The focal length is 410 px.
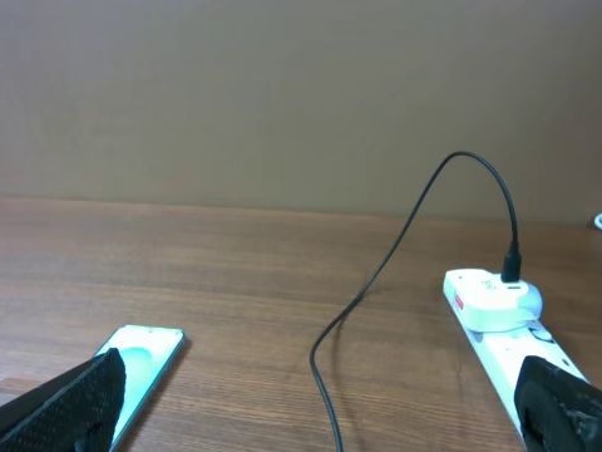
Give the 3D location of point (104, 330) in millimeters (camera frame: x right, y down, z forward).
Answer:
(-190, 102, 403)

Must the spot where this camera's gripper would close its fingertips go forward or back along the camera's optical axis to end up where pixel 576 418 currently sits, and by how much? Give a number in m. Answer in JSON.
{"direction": "back", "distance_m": 0.024}

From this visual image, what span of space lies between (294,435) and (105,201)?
0.569m

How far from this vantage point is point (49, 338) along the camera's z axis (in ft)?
1.296

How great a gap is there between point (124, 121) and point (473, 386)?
60.1cm

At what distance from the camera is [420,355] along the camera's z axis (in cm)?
35.6

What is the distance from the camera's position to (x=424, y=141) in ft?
1.884

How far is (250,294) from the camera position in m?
0.450

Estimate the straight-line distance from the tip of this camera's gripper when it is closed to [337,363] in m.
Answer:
0.273

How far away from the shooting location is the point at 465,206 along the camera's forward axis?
0.607m

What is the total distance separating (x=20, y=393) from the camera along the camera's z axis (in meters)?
0.336

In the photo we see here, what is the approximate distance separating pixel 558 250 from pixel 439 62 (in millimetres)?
293

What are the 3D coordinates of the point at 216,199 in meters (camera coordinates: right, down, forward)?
(-0.138, -0.044, 0.678)

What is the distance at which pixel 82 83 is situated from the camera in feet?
2.065

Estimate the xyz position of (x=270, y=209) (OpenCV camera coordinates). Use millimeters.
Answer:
(-49, -28, 668)

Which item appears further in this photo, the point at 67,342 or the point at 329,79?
the point at 329,79

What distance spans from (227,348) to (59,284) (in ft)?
0.793

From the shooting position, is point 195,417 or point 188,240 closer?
point 195,417

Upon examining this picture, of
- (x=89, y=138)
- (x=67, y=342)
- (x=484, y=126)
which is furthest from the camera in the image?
(x=89, y=138)

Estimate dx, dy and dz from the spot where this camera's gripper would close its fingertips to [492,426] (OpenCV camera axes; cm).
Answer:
(13.5, 11.1, 19.3)

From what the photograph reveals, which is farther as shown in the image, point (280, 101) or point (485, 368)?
point (280, 101)

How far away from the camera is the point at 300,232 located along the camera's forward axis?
582 millimetres

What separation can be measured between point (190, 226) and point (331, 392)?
14.59 inches

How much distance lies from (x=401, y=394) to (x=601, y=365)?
180mm

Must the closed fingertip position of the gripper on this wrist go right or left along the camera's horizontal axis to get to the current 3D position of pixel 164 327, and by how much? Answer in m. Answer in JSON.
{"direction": "left", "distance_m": 0.137}

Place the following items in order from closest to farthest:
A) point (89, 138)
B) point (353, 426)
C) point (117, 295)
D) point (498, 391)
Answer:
point (353, 426) → point (498, 391) → point (117, 295) → point (89, 138)

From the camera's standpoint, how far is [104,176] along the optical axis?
69.7cm
